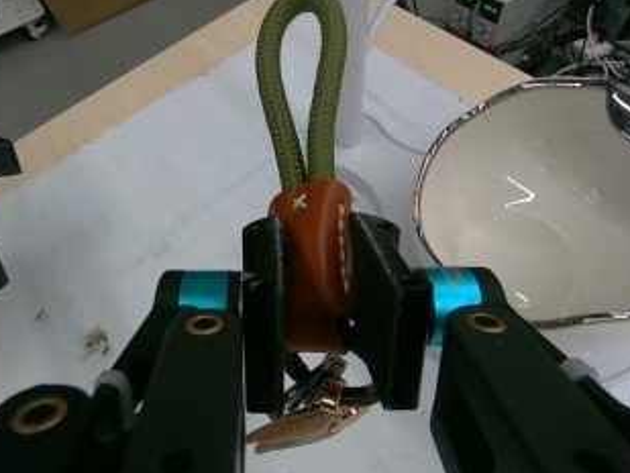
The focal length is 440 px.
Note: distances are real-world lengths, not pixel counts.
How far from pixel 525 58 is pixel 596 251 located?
1.222 metres

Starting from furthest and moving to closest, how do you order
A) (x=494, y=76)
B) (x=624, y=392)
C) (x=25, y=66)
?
(x=25, y=66) > (x=494, y=76) > (x=624, y=392)

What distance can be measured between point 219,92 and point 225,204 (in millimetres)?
128

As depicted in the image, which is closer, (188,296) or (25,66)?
(188,296)

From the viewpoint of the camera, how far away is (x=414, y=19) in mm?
462

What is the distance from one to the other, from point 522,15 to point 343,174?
1256 millimetres

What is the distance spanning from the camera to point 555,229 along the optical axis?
0.896 feet

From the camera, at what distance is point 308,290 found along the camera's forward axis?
0.290 feet

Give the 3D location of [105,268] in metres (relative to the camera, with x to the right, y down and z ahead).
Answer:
(-0.157, 0.024, 0.317)

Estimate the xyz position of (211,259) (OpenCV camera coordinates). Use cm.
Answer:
(-7.6, 1.7, 31.5)

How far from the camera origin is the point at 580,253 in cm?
26.5

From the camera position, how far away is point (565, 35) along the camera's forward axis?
1.319 meters

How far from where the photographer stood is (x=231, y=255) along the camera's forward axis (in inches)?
12.42

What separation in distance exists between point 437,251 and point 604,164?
0.094 metres

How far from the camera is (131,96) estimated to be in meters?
0.436

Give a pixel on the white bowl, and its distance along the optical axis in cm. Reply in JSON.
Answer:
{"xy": [551, 206], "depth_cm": 27.2}

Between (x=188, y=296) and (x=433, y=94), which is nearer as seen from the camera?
(x=188, y=296)

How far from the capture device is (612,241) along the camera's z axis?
0.253 meters
